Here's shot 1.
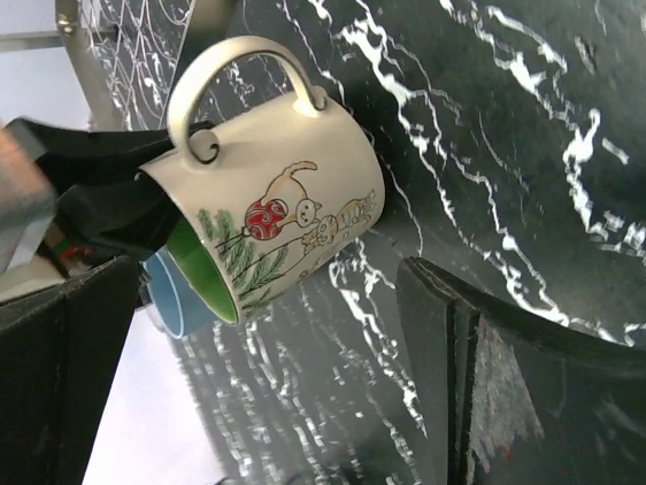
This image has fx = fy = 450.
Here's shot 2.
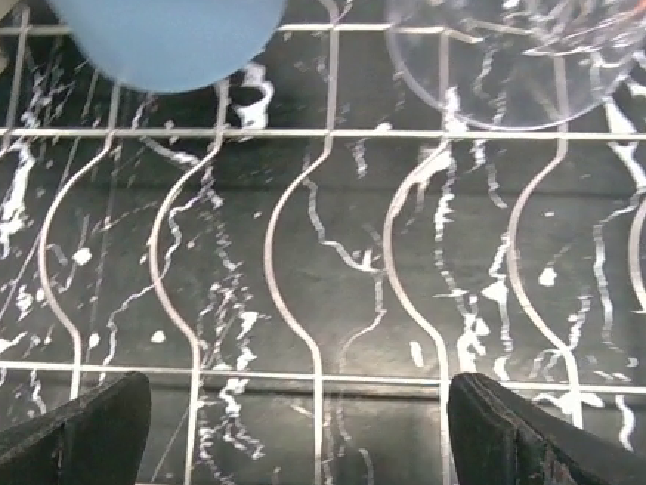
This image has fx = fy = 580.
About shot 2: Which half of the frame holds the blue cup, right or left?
Left.

